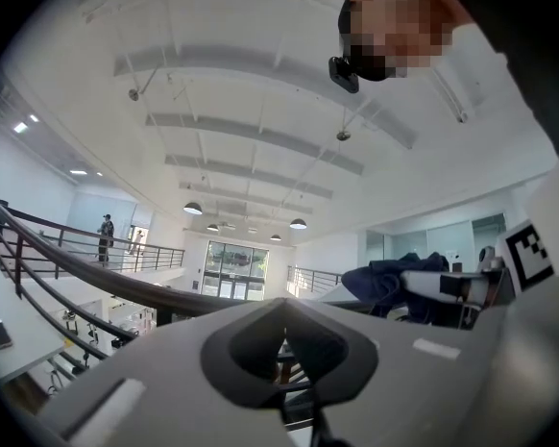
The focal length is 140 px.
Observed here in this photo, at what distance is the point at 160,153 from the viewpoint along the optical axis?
10.462 feet

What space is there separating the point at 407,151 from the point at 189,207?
15.890 feet

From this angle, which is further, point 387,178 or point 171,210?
point 171,210

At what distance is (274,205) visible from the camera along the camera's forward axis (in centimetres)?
525.4

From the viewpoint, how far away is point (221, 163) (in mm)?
3774

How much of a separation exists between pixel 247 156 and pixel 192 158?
5.386 feet

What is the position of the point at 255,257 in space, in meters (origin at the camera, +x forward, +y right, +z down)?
(6.860, -1.139, 1.615)

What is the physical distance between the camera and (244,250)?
6.807 metres

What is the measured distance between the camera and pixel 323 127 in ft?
7.808

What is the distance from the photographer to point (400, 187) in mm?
2275

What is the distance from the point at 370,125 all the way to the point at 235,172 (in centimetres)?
329.0

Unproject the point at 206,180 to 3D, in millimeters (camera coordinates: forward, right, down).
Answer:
(4414, -2353, -1415)

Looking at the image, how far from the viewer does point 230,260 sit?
6.609 metres

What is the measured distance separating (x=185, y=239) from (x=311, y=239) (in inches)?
226.55

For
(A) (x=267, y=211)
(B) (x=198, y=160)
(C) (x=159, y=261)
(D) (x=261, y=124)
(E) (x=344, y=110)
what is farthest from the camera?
(A) (x=267, y=211)

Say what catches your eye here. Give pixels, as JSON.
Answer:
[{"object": "handrail", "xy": [94, 278]}, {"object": "cloth", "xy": [394, 278]}]

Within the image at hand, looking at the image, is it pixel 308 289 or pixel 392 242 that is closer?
pixel 392 242

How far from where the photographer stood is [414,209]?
198.0 centimetres
